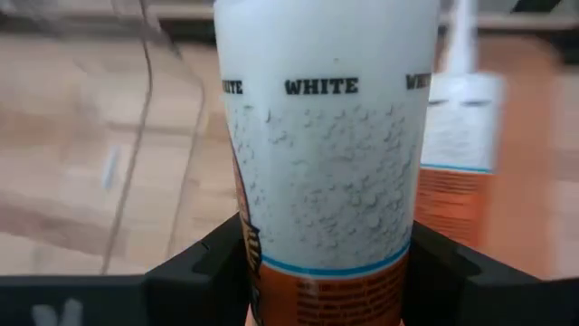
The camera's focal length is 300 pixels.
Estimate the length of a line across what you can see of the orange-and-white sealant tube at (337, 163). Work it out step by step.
Physical size ≈ 4.3 cm
Edge pixels: (233, 163), (418, 163)
Size in pixels = 418 − 233 = 185 px
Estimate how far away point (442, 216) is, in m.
0.155
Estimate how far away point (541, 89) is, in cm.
22.6
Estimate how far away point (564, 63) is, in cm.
22.8
